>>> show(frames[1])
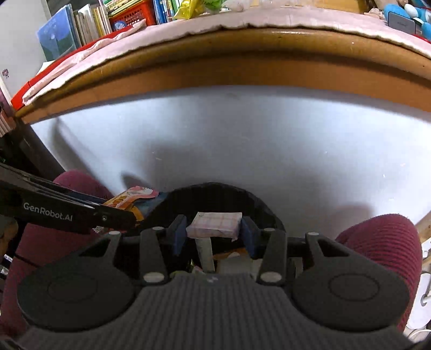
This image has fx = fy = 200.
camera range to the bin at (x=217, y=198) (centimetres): 37
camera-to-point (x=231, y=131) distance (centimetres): 30
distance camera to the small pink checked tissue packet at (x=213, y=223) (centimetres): 13
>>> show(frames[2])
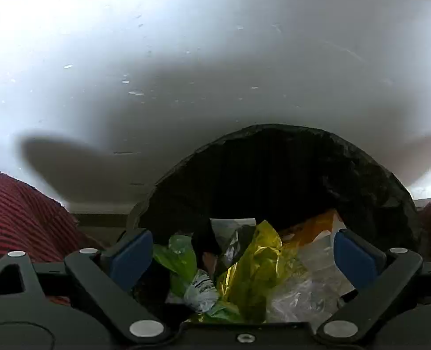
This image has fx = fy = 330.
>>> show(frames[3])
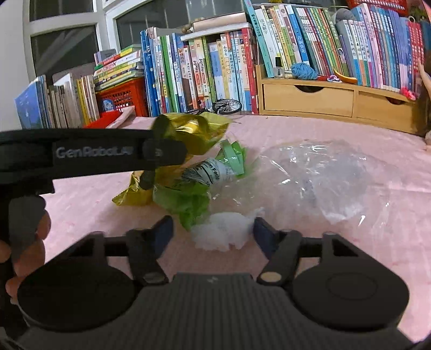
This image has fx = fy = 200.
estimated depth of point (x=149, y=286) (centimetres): 5
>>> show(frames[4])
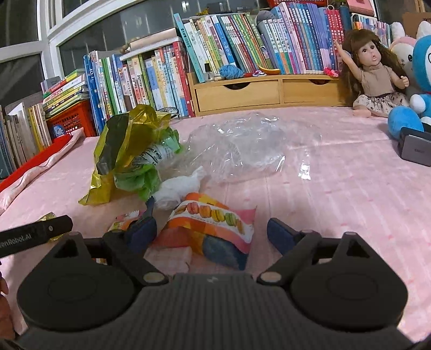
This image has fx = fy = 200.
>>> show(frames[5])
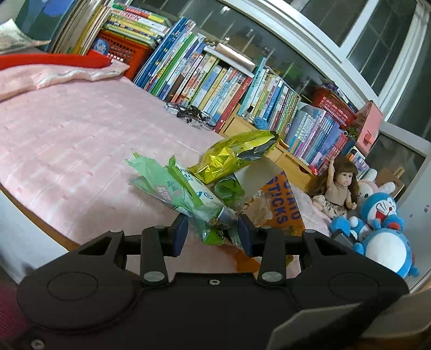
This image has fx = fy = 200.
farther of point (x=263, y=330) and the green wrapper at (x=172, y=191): green wrapper at (x=172, y=191)
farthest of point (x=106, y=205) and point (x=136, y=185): point (x=136, y=185)
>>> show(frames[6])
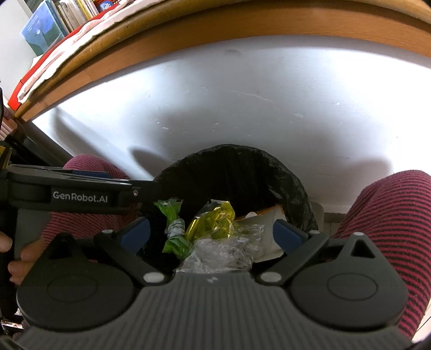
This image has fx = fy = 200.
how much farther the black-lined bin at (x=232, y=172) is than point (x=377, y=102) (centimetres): 18
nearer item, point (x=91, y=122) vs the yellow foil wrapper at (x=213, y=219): yellow foil wrapper at (x=213, y=219)
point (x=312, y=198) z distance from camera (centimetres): 47
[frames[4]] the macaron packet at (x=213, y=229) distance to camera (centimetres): 14
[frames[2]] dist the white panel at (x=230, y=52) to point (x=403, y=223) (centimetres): 24
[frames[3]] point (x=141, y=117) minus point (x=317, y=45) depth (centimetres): 22
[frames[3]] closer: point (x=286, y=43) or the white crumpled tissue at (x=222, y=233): white crumpled tissue at (x=222, y=233)
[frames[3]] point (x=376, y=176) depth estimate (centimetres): 21
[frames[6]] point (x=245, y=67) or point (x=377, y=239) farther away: point (x=245, y=67)
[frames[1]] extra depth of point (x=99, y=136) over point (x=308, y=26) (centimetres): 30
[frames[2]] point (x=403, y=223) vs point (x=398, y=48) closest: point (x=398, y=48)
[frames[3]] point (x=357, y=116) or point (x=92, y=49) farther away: point (x=92, y=49)
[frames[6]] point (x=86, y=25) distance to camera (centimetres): 40
